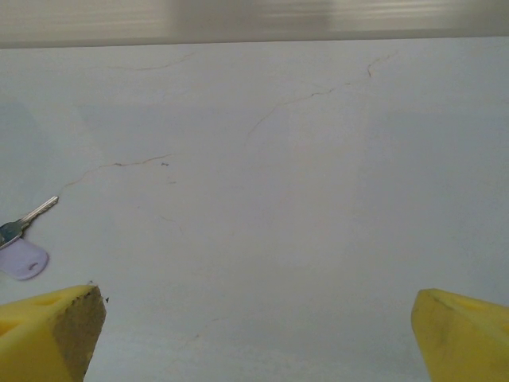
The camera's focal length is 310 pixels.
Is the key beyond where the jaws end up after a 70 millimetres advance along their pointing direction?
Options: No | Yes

Yes

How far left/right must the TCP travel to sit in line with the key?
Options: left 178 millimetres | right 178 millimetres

left 178 millimetres

